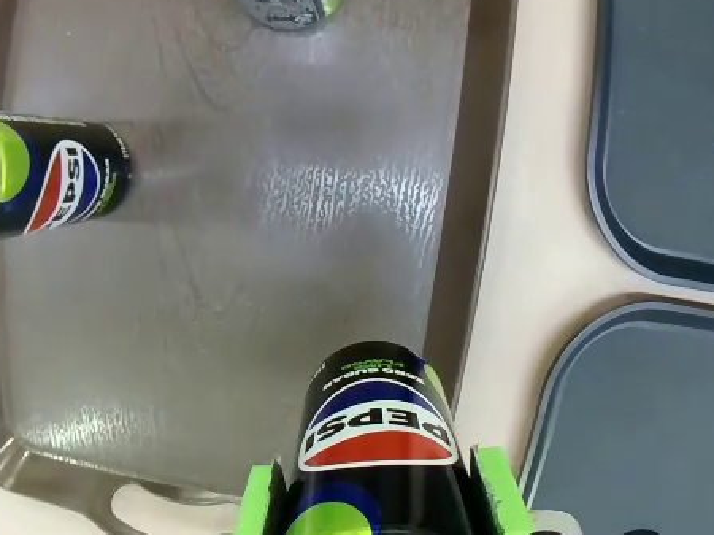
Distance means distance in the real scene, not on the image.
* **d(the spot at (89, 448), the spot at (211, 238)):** 15.5cm
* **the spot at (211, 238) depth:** 28.7cm
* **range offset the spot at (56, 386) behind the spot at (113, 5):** 4.1cm
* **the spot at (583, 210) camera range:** 28.4cm
